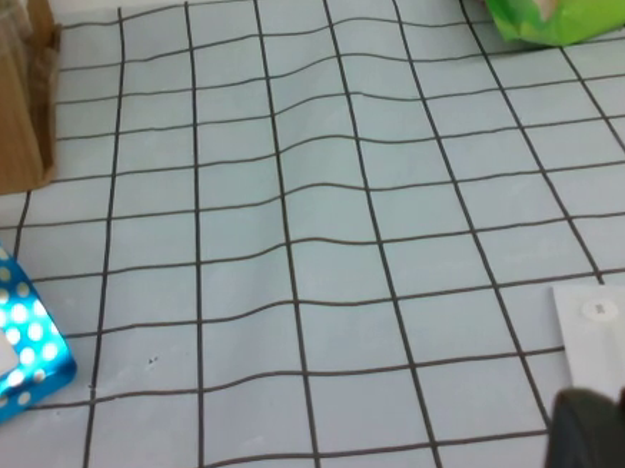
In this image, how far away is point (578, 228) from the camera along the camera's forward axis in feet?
1.563

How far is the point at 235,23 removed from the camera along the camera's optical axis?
0.617 metres

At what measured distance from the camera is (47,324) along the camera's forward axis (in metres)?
0.369

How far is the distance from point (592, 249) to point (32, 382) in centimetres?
28.8

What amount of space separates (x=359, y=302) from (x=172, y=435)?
11.5cm

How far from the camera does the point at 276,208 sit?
48.6cm

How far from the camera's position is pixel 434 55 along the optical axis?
23.21 inches

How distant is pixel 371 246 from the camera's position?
18.31 inches

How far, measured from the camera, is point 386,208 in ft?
1.595

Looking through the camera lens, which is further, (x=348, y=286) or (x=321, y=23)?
(x=321, y=23)

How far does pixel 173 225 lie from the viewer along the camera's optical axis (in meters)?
0.475

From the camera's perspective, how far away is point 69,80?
1.873 ft

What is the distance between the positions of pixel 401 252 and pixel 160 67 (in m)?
0.226

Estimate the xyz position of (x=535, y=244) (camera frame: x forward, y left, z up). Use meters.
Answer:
(0.467, -0.118, -0.005)

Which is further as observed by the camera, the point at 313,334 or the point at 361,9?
the point at 361,9

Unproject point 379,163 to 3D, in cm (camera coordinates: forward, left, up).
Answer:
(51.2, -3.9, 4.1)

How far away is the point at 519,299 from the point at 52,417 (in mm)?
231

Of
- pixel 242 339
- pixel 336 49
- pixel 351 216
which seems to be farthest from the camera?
pixel 336 49

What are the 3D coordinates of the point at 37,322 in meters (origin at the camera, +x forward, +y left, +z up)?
(0.367, 0.117, -0.038)

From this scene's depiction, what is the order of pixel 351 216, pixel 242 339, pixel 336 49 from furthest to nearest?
pixel 336 49 → pixel 351 216 → pixel 242 339

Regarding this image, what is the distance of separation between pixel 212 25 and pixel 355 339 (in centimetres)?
29.4

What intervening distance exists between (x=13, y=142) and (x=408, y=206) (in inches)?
8.65

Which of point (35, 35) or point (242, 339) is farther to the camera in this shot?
point (35, 35)
